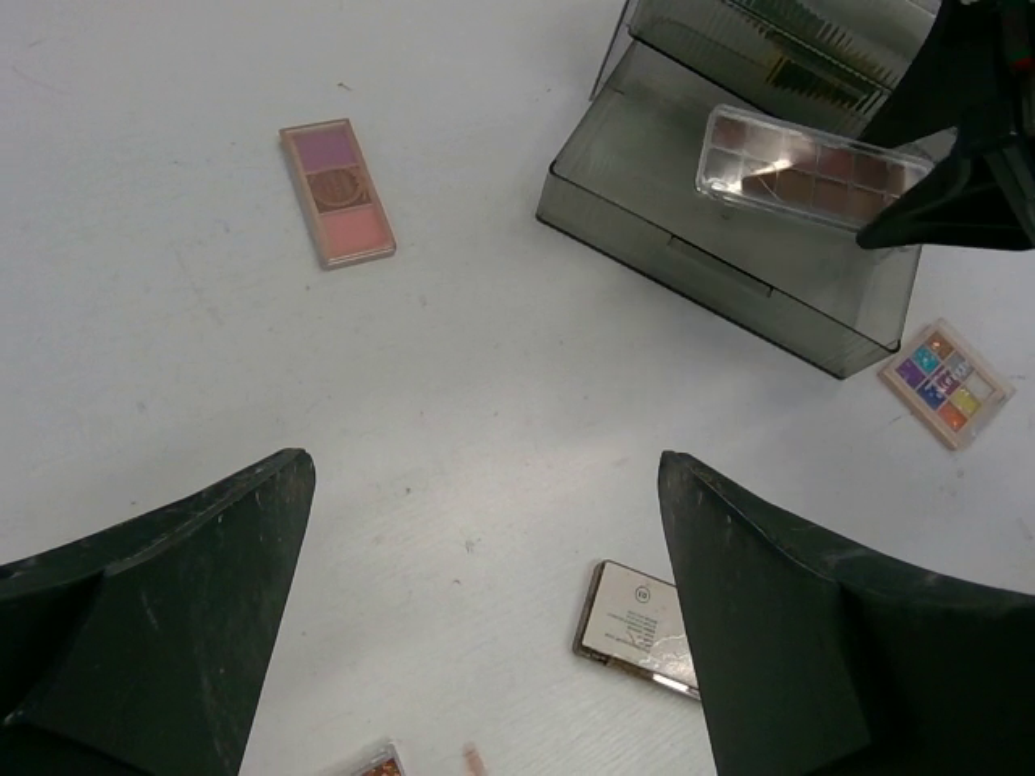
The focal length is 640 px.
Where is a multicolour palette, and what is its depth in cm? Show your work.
Position in the image: (940, 375)
Opposite edges: (909, 346), (985, 422)
Apparent size = √((985 - 909)² + (422 - 346)²) = 107 px
Physical size ≈ 7.1 cm
Distance = focal length × physical size / apparent size = 640 × 7.1 / 107 = 42.5 cm
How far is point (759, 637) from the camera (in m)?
0.091
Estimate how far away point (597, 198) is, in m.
0.388
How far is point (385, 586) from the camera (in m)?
0.327
